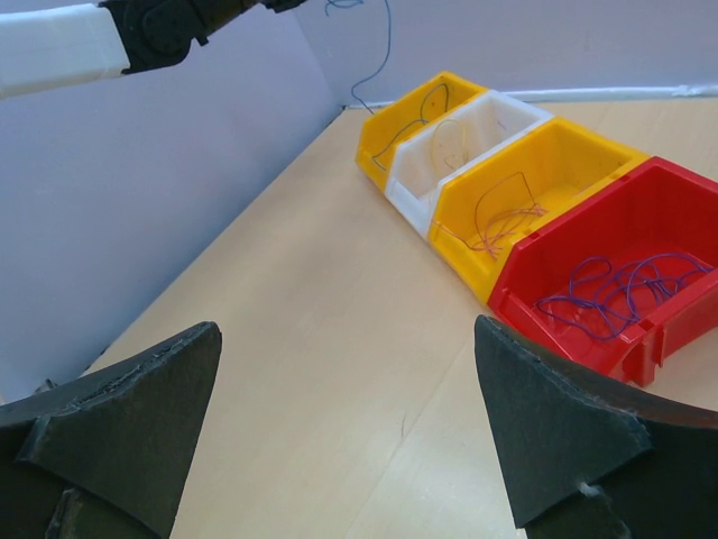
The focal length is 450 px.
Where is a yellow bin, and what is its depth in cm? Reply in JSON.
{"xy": [562, 163], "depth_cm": 47.3}
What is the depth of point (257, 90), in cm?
80.7
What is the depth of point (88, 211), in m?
0.662
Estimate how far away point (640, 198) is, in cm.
37.1
